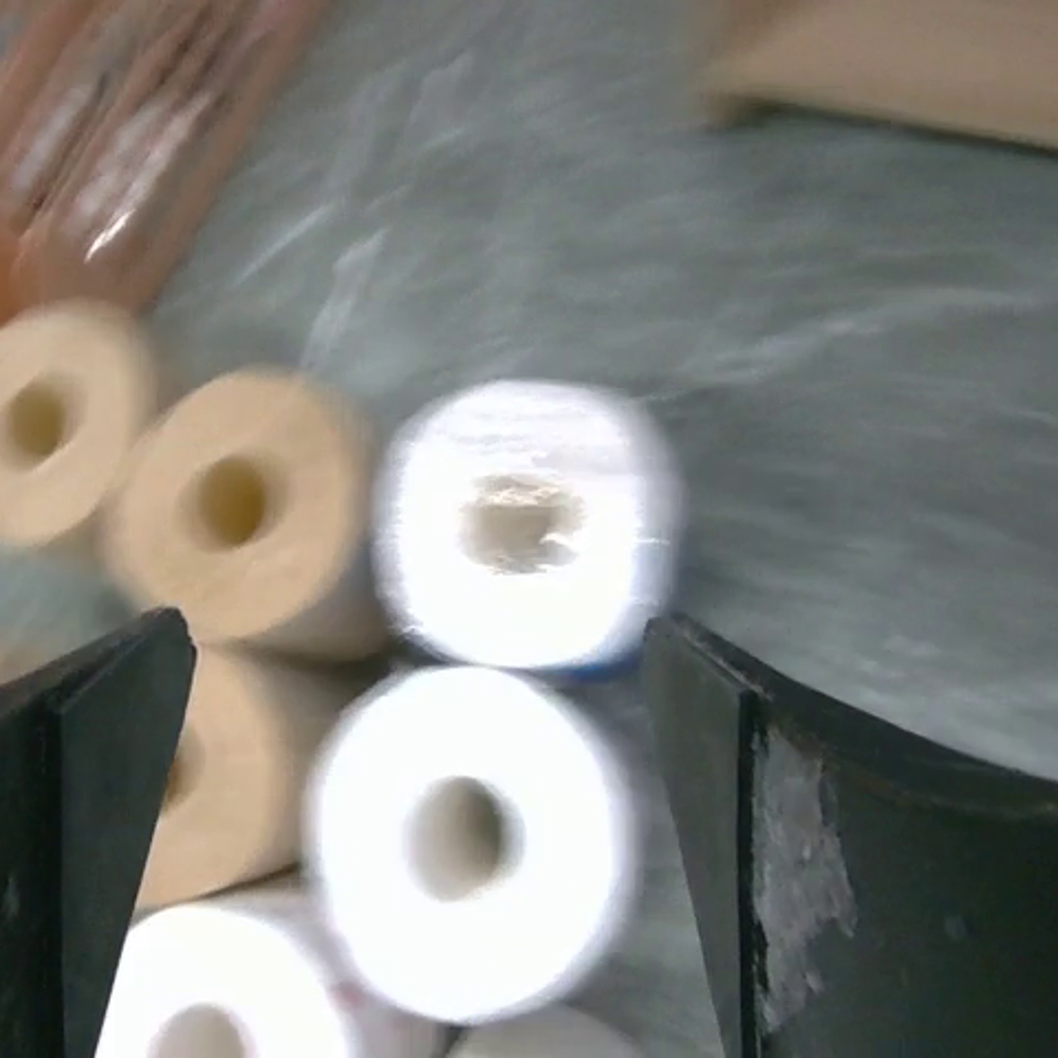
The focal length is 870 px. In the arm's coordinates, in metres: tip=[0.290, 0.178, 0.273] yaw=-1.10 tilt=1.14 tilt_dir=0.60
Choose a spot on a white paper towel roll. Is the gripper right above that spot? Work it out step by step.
White paper towel roll: at (468, 805)
Where the gripper would land: (565, 681)
Offset right in the picture ≈ -0.034 m
Offset up in the picture ≈ -0.042 m
Picture right, in the arm's axes = (cos(yaw), sin(yaw)) = (cos(-1.10), sin(-1.10)) = (0.454, -0.891)
Picture up, in the arm's axes = (-sin(yaw), cos(yaw)) = (0.891, 0.454)
Move = offset right × picture right + offset up × picture up = -0.034 × (0.454, -0.891) + (-0.042) × (0.891, 0.454) = (-0.053, 0.011) m
Target = tip + move = (0.290, 0.178) + (-0.053, 0.011) = (0.237, 0.189) m
Distance to move = √((-0.053)² + 0.011²) = 0.054 m
Lined up (within 0.02 m)? 0.054 ≥ 0.02, so no
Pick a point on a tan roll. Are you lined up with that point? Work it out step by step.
Tan roll: at (239, 519)
Where the gripper would land: (565, 681)
Offset right in the picture ≈ -0.142 m
Offset up in the picture ≈ 0.072 m
Picture right, in the arm's axes = (cos(yaw), sin(yaw)) = (cos(-1.10), sin(-1.10)) = (0.454, -0.891)
Picture up, in the arm's axes = (-sin(yaw), cos(yaw)) = (0.891, 0.454)
Move = offset right × picture right + offset up × picture up = -0.142 × (0.454, -0.891) + 0.072 × (0.891, 0.454) = (0.000, 0.159) m
Target = tip + move = (0.290, 0.178) + (0.000, 0.159) = (0.290, 0.337) m
Distance to move = √(0.000² + 0.159²) = 0.159 m
Lined up (within 0.02 m)? 0.159 ≥ 0.02, so no
